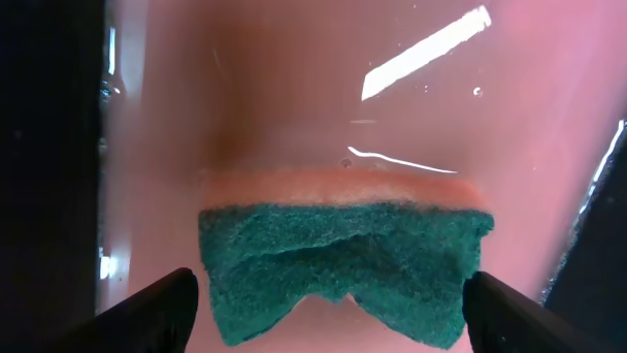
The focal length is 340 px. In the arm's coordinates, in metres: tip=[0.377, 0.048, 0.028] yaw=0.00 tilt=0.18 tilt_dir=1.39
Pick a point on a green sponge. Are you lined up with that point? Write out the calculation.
Green sponge: at (345, 265)
Going straight down, the gripper lands at: (327, 274)
Offset right in the image ≈ 0.005 m
Offset up in the image ≈ 0.003 m
Image right, in the arm's axes = (cos(yaw), sin(yaw)) = (cos(0.00), sin(0.00)) = (1.000, 0.000)
Image up, in the arm's axes = (-sin(yaw), cos(yaw)) = (0.000, 1.000)
Move = offset right × image right + offset up × image up = 0.005 × (1.000, 0.000) + 0.003 × (0.000, 1.000) = (0.005, 0.003) m
Target = tip + move = (0.377, 0.048) + (0.005, 0.003) = (0.382, 0.051) m
Length of the move = √(0.005² + 0.003²) = 0.006 m
Lined up (within 0.02 m)? 0.006 < 0.02, so yes
